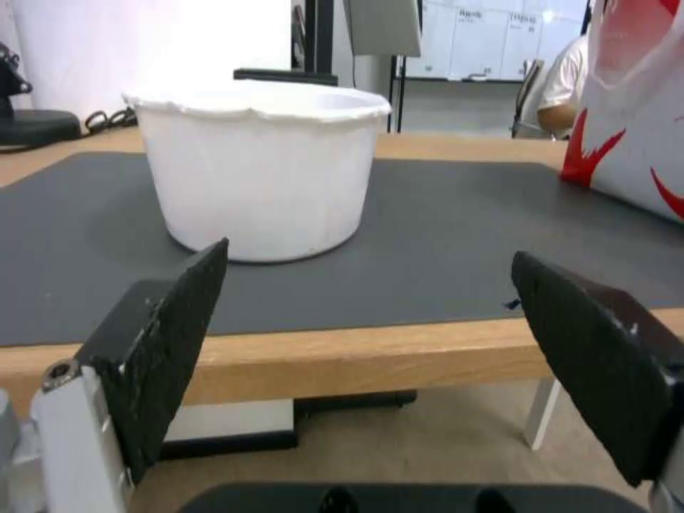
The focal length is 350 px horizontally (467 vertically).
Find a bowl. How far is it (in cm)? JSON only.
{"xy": [260, 172], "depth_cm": 25.9}
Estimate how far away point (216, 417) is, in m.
1.073
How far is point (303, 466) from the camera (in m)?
1.091
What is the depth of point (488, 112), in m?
3.071
